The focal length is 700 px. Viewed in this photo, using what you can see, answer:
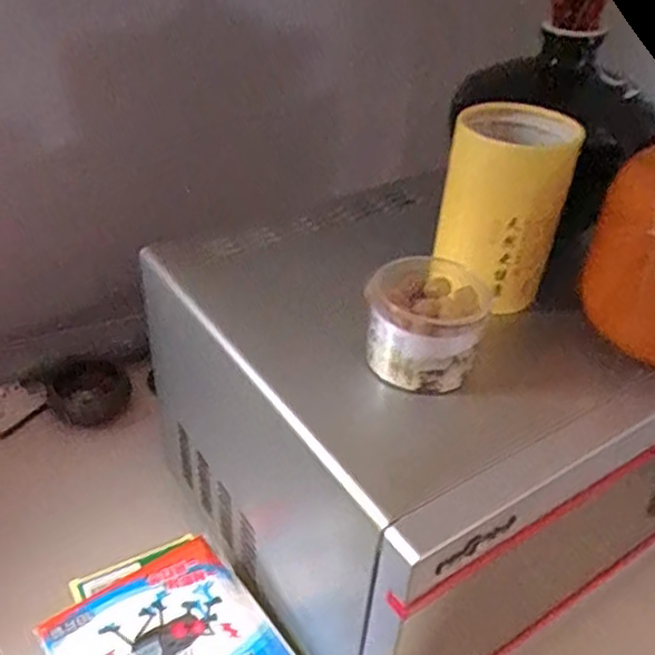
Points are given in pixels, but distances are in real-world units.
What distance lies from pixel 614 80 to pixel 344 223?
255mm

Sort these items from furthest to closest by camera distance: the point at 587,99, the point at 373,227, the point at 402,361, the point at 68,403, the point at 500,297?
the point at 68,403 > the point at 373,227 > the point at 587,99 > the point at 500,297 > the point at 402,361

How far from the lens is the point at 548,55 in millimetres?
564

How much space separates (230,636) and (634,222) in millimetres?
419

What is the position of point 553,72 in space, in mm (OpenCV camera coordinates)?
(186, -210, 573)

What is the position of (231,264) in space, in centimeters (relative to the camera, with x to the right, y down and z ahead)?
(-8.4, -5.5, 61.0)

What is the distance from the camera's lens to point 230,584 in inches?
22.62

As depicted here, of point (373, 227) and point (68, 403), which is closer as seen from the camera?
point (373, 227)

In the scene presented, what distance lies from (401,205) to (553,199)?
204 mm

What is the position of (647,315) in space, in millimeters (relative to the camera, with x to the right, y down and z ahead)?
(210, -8, 456)

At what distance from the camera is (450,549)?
37.2cm

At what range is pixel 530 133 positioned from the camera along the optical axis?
1.686 ft

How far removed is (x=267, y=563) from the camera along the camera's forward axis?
0.563 m

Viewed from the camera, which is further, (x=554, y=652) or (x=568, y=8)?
(x=554, y=652)

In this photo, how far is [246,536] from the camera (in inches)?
22.78

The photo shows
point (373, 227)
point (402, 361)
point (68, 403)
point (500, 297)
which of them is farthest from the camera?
point (68, 403)

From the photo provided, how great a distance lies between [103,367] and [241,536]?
339mm

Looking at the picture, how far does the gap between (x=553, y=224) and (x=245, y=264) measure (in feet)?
0.864

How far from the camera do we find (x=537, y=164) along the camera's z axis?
1.512ft

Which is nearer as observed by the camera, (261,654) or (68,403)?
(261,654)

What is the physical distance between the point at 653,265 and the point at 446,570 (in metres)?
0.237

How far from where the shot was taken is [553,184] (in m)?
0.472

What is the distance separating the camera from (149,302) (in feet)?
2.105
